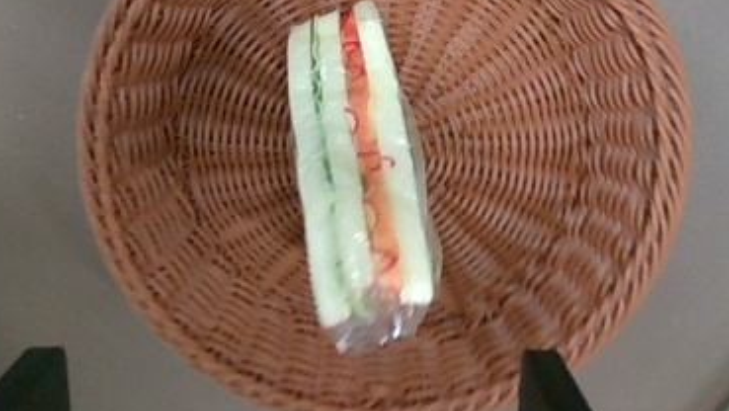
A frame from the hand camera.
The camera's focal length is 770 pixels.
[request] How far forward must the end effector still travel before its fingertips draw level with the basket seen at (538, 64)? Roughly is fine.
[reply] 0.24 m along the approach axis.
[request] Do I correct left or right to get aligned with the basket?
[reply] Looks like right.
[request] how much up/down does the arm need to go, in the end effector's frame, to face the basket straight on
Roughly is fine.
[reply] 0.04 m up in the tool frame.
